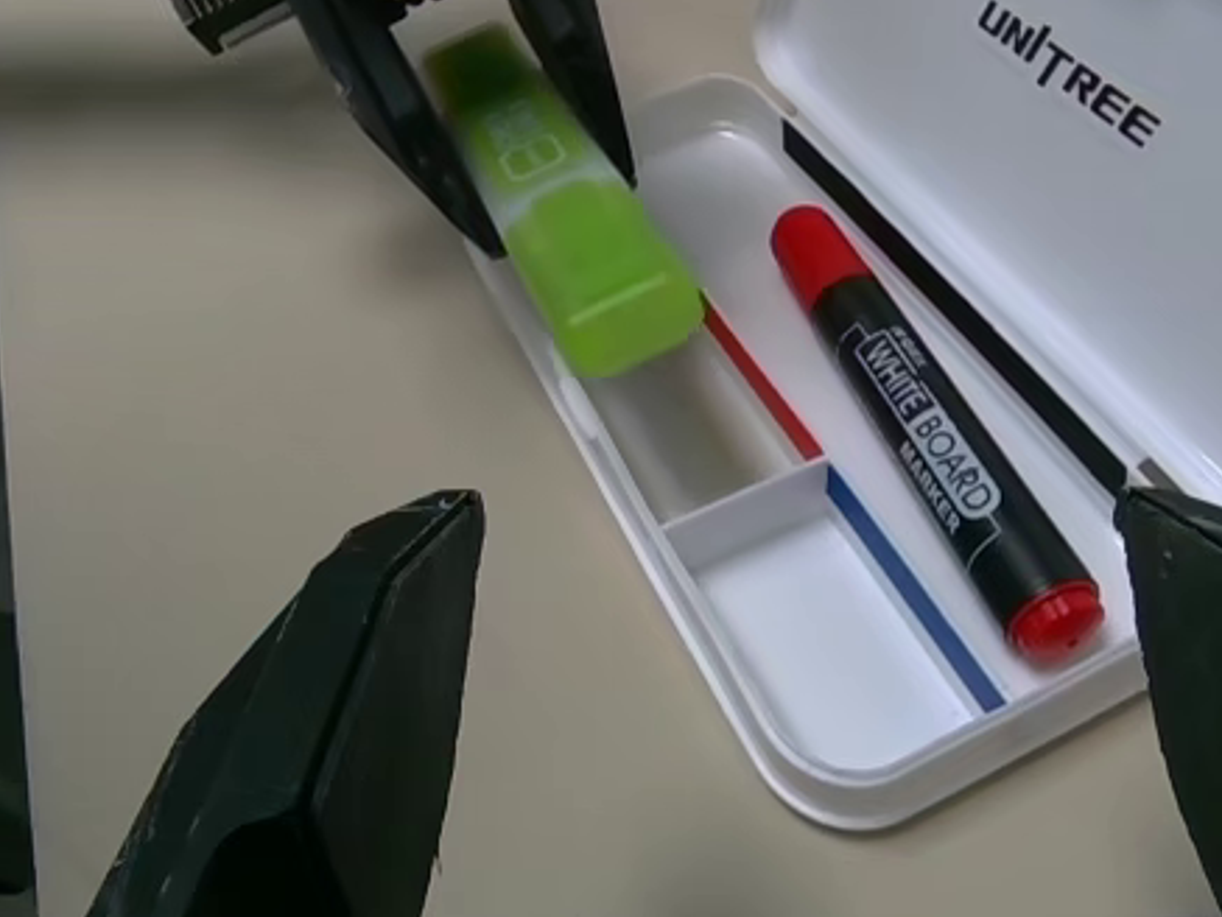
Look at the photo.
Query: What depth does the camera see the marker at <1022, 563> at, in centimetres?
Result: roughly 18.7 centimetres
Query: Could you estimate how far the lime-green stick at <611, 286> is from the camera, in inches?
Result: roughly 7.5 inches
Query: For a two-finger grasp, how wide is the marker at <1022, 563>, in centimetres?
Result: roughly 1.6 centimetres
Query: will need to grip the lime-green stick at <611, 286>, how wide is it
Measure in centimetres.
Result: roughly 2.5 centimetres
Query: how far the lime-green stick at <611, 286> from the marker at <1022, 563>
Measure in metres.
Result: roughly 0.085 metres
